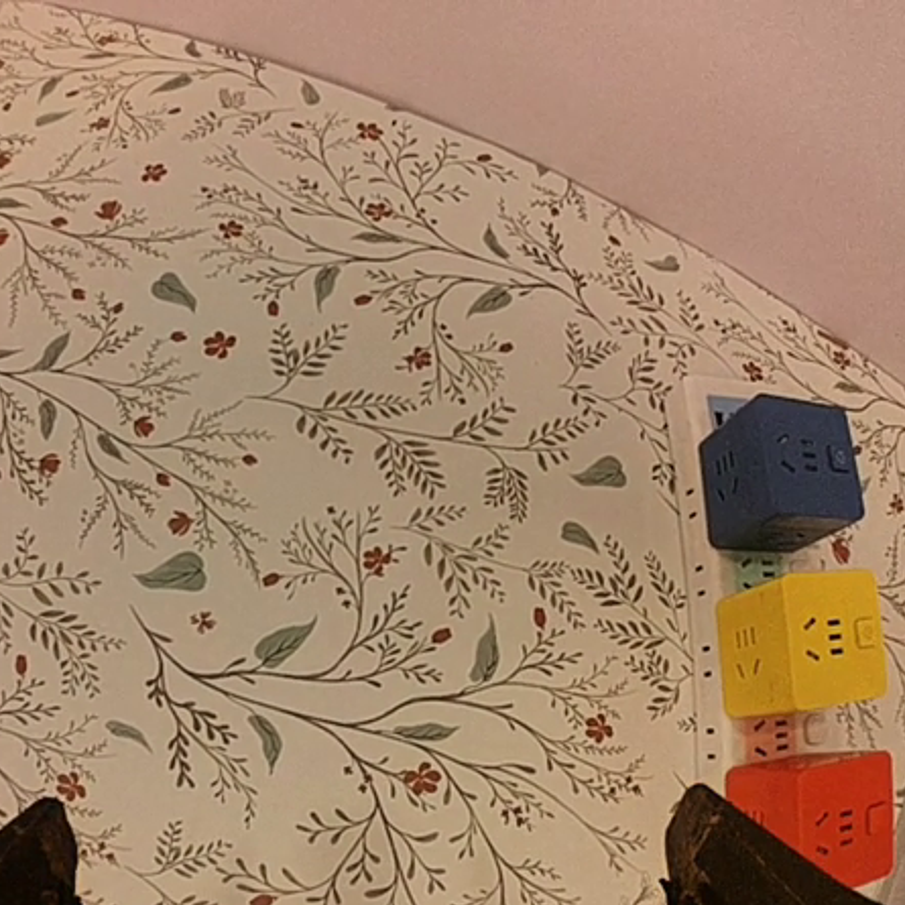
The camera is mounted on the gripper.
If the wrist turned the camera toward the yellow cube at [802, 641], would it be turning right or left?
Right

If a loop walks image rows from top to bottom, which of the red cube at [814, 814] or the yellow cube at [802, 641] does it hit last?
The red cube

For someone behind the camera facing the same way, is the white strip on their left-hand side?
No

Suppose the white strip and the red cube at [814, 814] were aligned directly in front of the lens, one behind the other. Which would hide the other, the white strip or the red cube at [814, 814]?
The red cube

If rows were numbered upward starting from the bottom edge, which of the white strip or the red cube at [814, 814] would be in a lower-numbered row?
The red cube

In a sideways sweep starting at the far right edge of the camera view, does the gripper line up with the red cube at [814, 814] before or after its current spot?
Before

